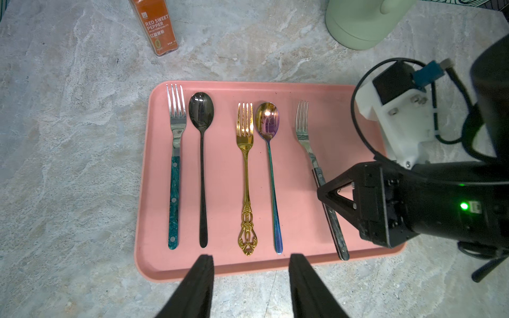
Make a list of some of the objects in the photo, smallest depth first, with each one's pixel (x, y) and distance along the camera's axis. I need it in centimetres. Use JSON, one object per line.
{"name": "gold fork", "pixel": [247, 241], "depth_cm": 24.2}
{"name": "black spoon", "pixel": [201, 110], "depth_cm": 26.9}
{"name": "iridescent spoon", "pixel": [267, 118], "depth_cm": 27.6}
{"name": "pink tray", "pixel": [337, 146], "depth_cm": 30.0}
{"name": "light green container", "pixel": [356, 24], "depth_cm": 33.1}

